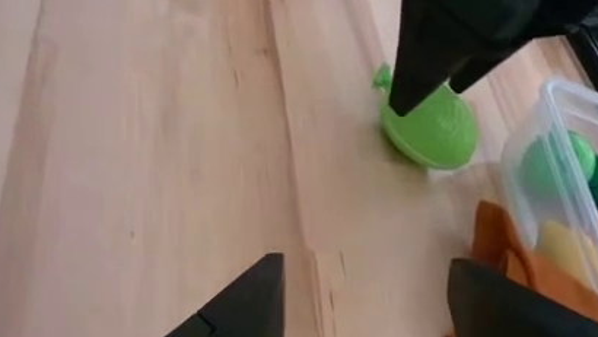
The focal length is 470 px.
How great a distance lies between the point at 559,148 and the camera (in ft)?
0.935

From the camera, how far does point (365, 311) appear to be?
243 mm

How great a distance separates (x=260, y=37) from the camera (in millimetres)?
325

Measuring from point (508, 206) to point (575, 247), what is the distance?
79 millimetres

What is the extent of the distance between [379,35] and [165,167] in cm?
22.5

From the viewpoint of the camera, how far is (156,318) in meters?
0.200

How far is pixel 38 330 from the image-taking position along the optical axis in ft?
0.592

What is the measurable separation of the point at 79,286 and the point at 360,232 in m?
0.147

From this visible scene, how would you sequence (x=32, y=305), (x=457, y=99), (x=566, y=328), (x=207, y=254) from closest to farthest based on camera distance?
(x=566, y=328) → (x=32, y=305) → (x=207, y=254) → (x=457, y=99)

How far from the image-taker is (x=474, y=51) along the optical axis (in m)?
0.195

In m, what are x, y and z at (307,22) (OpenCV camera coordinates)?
(0.007, -0.107, 0.356)

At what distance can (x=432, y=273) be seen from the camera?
0.903 ft

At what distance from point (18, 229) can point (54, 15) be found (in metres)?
0.128

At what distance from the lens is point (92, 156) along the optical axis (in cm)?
22.9

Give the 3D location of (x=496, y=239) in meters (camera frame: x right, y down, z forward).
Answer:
(0.119, 0.043, 0.277)

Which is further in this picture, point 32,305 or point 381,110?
point 381,110

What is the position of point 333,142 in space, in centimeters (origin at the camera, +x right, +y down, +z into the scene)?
(2.2, -1.6, 30.0)

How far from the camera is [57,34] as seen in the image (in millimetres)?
259

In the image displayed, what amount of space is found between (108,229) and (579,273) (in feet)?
0.814

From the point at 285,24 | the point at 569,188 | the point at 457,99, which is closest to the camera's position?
the point at 569,188

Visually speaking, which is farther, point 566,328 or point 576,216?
point 576,216

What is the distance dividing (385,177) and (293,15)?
0.142m

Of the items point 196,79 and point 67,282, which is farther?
point 196,79
